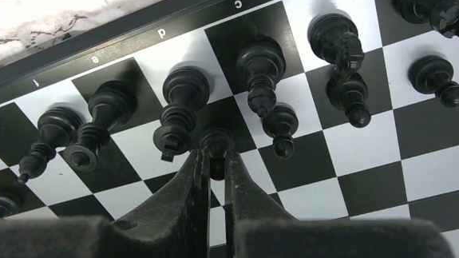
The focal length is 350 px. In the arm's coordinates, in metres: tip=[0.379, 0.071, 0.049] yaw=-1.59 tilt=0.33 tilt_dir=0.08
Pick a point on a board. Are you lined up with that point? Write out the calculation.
Board: at (409, 167)
Where the gripper would land: (220, 140)
Gap right in the image ~ 0.092 m
Gap up in the image ~ -0.019 m
Image right, in the arm's axes = (cos(yaw), sin(yaw)) = (cos(-1.59), sin(-1.59)) = (-0.019, -1.000)
Image up, in the arm's axes = (-sin(yaw), cos(yaw)) = (1.000, -0.019)
Move = gap right * image right + gap up * image up = 0.092 * (-0.019, -1.000) + (-0.019) * (1.000, -0.019) = (-0.021, -0.092) m
Goal = tip + move = (0.379, 0.071) + (-0.021, -0.092) = (0.358, -0.021) m
Length of the move = sqrt((-0.021)**2 + (-0.092)**2) = 0.094 m
Lined up (within 0.02 m)? 0.094 >= 0.02, so no
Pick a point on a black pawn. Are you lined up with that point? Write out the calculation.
Black pawn: at (432, 71)
Where the gripper would land: (220, 140)
Gap right in the image ~ 0.084 m
Gap up in the image ~ 0.037 m
Image right, in the arm's axes = (cos(yaw), sin(yaw)) = (cos(-1.59), sin(-1.59)) = (-0.019, -1.000)
Image up, in the arm's axes = (-sin(yaw), cos(yaw)) = (1.000, -0.019)
Move = gap right * image right + gap up * image up = 0.084 * (-0.019, -1.000) + 0.037 * (1.000, -0.019) = (0.035, -0.085) m
Goal = tip + move = (0.379, 0.071) + (0.035, -0.085) = (0.414, -0.014) m
Length of the move = sqrt(0.035**2 + (-0.085)**2) = 0.092 m
Lined up (within 0.02 m)? 0.092 >= 0.02, so no
